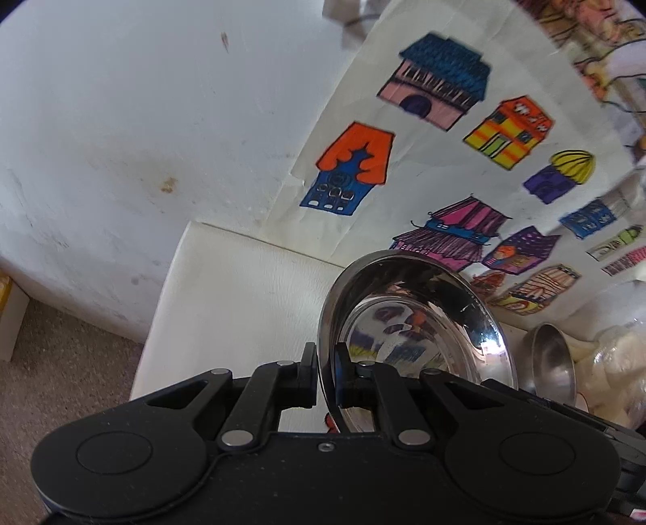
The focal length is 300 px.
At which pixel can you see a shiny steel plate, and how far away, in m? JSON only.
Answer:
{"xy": [416, 323], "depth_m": 0.174}

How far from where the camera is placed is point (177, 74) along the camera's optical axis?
123 mm

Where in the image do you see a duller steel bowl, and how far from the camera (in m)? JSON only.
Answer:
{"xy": [553, 364], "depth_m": 0.279}

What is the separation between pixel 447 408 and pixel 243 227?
0.674ft

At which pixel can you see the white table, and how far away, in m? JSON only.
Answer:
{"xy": [242, 291], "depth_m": 0.219}

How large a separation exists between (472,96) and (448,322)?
135 millimetres

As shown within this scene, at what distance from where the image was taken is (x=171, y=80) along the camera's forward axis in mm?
126

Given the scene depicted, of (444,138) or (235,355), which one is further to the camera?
(235,355)

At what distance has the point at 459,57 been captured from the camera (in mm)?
103

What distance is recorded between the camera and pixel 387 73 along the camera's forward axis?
0.119m

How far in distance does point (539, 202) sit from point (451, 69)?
0.118 meters

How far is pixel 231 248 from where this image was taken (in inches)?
9.03

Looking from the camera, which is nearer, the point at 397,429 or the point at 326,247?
the point at 397,429

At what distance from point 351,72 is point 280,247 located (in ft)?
0.512

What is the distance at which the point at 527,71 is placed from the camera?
98 mm

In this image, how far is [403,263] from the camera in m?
0.175

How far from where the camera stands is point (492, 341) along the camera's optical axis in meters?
0.176

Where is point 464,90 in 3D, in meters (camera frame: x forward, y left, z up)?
(0.118, -0.069, 0.094)

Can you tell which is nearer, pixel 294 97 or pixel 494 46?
pixel 494 46

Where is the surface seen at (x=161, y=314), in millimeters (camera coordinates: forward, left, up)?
(188, 115, -25)
